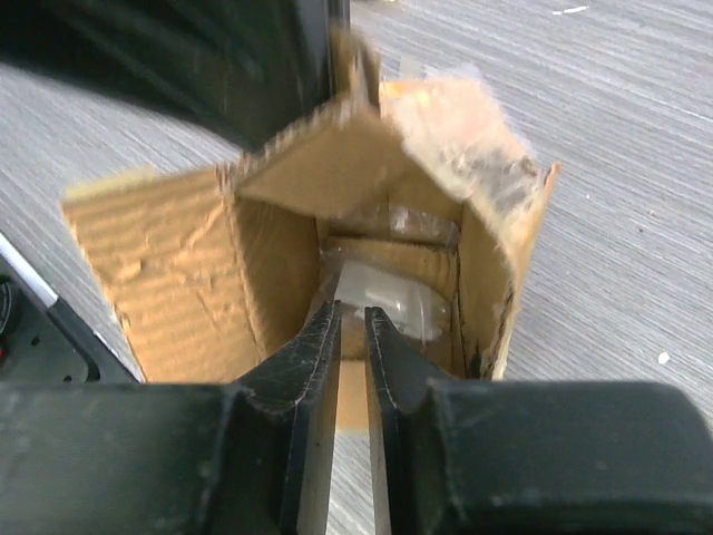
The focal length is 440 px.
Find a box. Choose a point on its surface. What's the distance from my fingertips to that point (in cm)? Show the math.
Where the fingertips would meet: pixel (349, 319), depth ≈ 14.9 cm
Box: pixel (204, 255), depth ≈ 12.3 cm
Ahead = object depth − fingertip depth = 12.3 − 14.9 = -2.6 cm
Right of the fingertips ≈ -4.1 cm
Down from the fingertips ≈ -2.1 cm
Distance = √(ahead² + right² + down²) = √((-2.6)² + (-4.1)² + (-2.1)²) = 5.3 cm
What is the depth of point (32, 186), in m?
0.34
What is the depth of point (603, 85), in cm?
27.5
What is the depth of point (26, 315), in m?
0.29
